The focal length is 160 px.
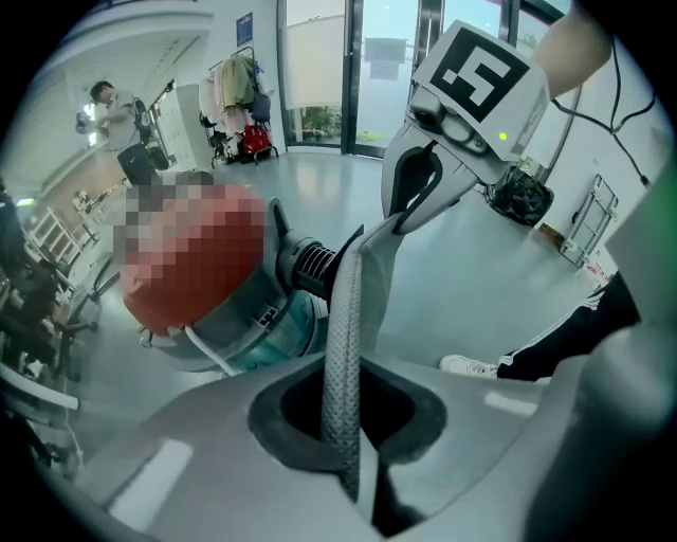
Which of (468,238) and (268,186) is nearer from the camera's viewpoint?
(468,238)

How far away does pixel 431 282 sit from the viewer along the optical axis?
55.9 cm

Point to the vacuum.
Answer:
(202, 274)

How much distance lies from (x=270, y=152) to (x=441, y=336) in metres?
2.67

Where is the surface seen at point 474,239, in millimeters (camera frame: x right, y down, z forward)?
(751, -184, 728)

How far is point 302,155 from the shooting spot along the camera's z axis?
1.83 metres

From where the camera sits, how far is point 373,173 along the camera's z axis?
137.0 centimetres

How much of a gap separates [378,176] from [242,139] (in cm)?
181.5

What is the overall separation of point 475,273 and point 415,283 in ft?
1.06

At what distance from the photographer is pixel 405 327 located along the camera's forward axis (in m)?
0.46

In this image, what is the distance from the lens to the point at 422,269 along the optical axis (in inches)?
23.53

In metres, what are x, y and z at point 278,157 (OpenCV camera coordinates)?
(-0.831, -1.570, 1.812)

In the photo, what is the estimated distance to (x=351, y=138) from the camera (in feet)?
5.48

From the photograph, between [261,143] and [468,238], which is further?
[261,143]

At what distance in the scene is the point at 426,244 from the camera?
68.8 centimetres

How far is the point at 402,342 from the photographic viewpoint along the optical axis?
0.43 meters

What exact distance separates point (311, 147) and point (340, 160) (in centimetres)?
64.6

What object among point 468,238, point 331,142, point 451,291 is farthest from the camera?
point 331,142
